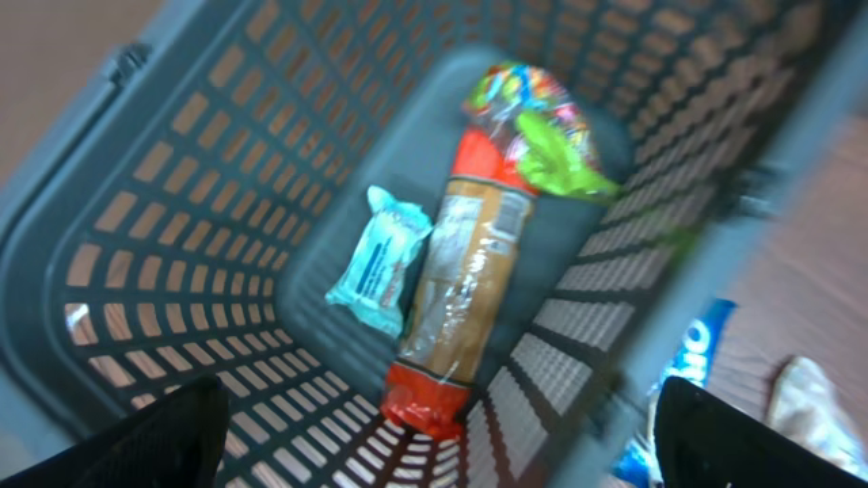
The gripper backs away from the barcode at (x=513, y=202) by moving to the left.
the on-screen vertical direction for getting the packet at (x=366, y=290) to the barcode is up
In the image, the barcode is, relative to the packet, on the right.
